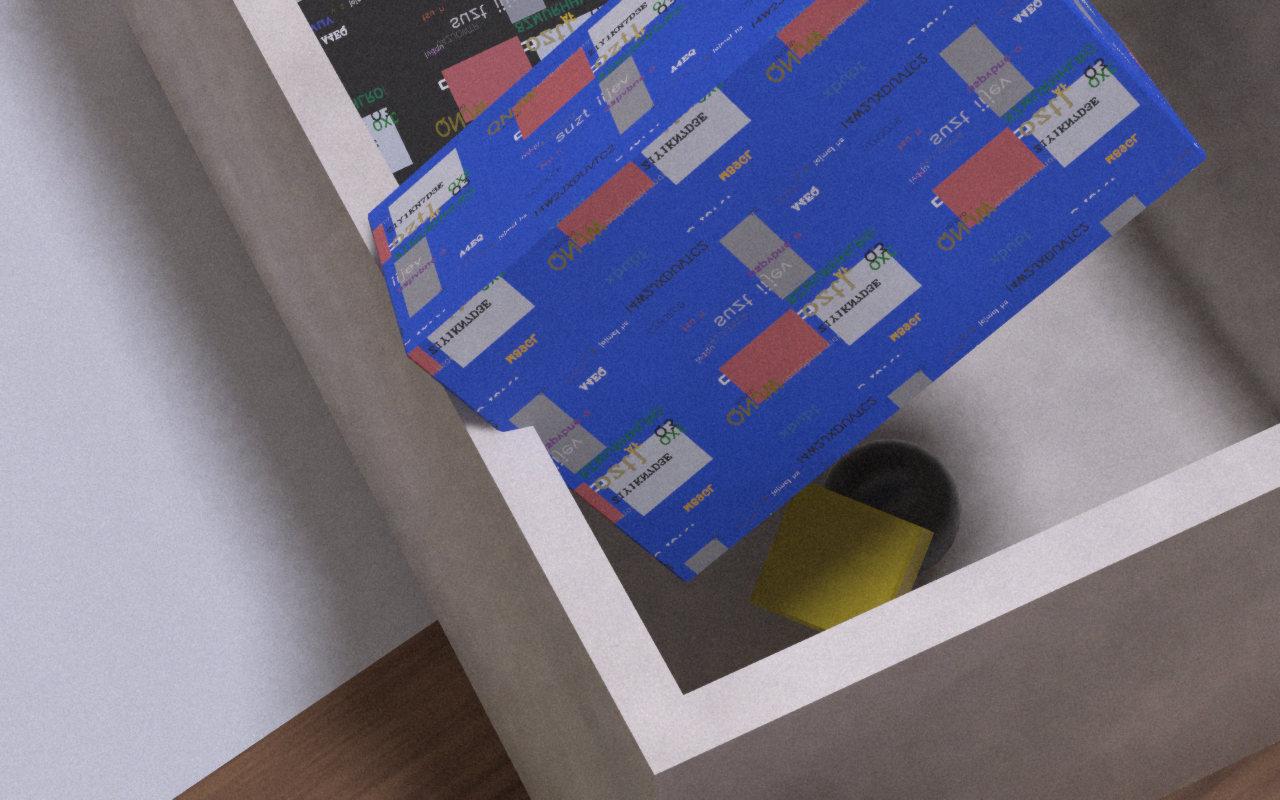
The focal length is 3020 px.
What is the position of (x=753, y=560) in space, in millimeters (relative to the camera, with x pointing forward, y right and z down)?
(858, 32, 46)

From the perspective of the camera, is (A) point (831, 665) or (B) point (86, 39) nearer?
(A) point (831, 665)

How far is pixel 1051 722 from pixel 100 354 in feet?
1.060

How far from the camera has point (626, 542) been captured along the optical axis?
86.2cm

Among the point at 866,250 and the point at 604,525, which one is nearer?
the point at 866,250

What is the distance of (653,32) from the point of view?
67.8 cm

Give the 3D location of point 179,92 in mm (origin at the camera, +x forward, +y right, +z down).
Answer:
(916, -140, -93)

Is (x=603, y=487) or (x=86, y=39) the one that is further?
(x=86, y=39)

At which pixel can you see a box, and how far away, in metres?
(761, 233), 0.672 metres

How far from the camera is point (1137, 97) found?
67.3 cm

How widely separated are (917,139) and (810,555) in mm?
160

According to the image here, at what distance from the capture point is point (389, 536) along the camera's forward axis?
2.845ft

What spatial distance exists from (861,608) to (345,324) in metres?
0.155

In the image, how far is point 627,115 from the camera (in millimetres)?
665

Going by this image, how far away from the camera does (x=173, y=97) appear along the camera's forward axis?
934mm

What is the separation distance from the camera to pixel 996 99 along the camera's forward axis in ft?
2.182

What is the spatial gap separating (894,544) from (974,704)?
3.78 inches

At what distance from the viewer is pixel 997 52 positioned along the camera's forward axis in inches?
25.91
